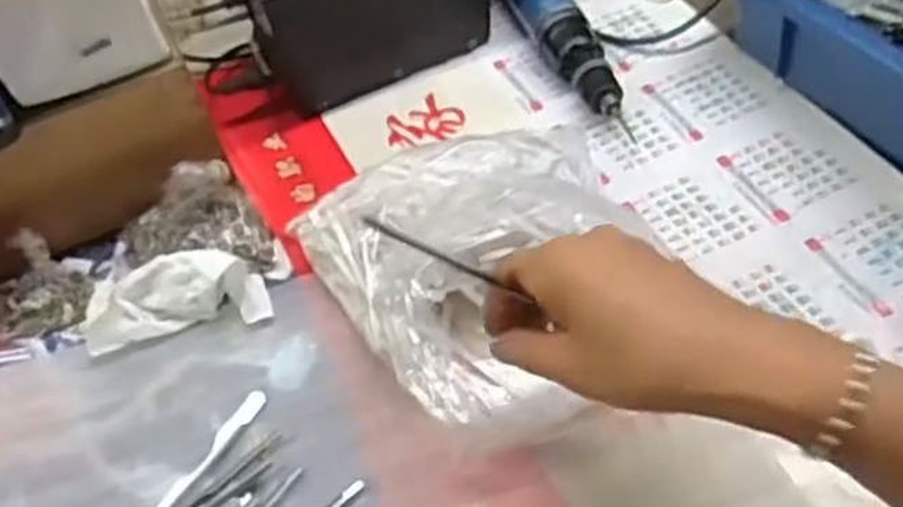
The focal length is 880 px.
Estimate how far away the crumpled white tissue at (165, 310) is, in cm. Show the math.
Endpoints: (81, 324), (266, 284)
True size ≈ 10.7 cm
Size in pixels = √((266 - 81)² + (324 - 284)²) = 189 px
Depth = focal length × true size / size in pixels = 880 × 10.7 / 189 = 49.8 cm
